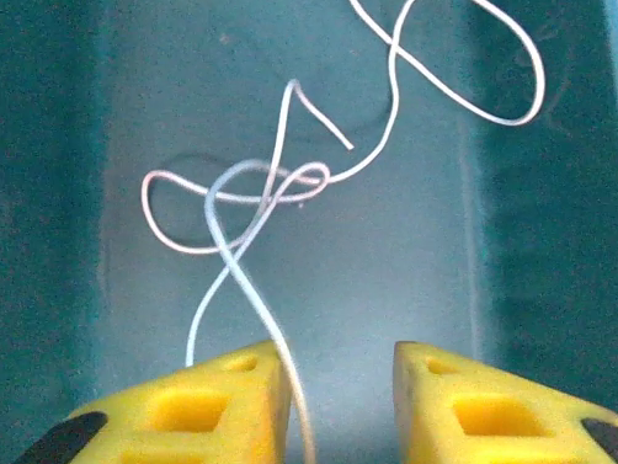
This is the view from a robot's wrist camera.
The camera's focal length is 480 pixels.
**The gripper needs to line up with the teal bin seen at [126, 35]; what side-to-side move does that take? Round it.**
7 centimeters left

**How far does the arm still need to advance before the fingertips are even with the teal bin seen at [126, 35]? Round it.**
Around 10 centimeters

